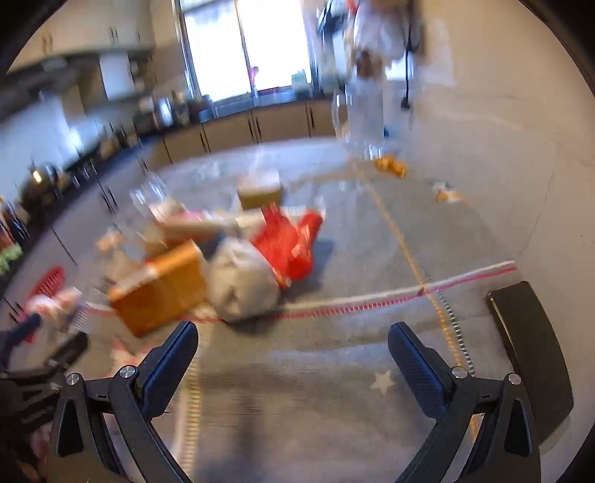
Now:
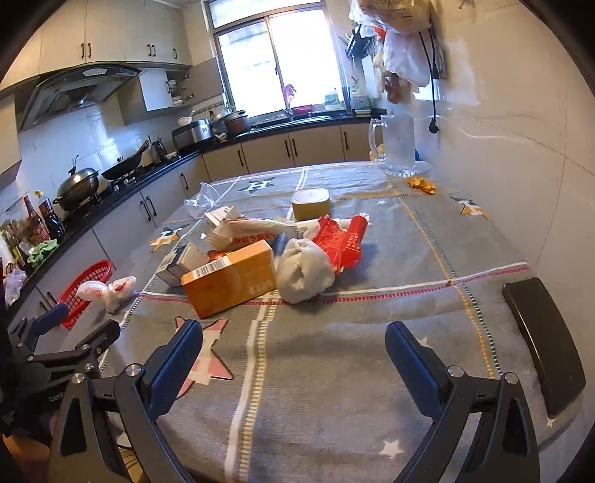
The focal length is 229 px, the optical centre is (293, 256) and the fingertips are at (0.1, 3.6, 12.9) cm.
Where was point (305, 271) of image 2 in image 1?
[239, 287]
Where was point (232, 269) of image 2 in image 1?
[160, 282]
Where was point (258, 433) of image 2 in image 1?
[199, 477]
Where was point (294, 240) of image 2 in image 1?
[230, 245]
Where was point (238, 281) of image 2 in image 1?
[168, 294]
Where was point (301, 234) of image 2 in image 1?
[243, 234]
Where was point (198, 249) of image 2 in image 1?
[128, 257]
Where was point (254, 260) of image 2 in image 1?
[183, 270]
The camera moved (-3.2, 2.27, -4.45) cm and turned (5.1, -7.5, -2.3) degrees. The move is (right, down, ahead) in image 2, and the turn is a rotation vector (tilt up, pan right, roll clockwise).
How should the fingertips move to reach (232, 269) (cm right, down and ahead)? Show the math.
In image 1: (160, 282)
Lens distortion: too large to triangulate
Depth ~ 23.3 cm
Right of the camera ~ -6.4 cm
Down from the camera ~ 1.3 cm
From the fingertips = (right, down, depth) - fingertips = (-6.4, 1.3, 23.3) - (0.1, 3.6, 12.9) = (-6.5, -2.3, 10.4) cm
Between the fingers? no
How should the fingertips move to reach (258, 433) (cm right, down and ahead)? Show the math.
In image 1: (199, 477)
Lens distortion: too large to triangulate
Depth ~ 12.7 cm
Right of the camera ~ -2.5 cm
Down from the camera ~ 12.8 cm
From the fingertips = (right, down, depth) - fingertips = (-2.5, 12.8, 12.7) - (0.1, 3.6, 12.9) = (-2.6, 9.2, -0.2) cm
Between the fingers? no
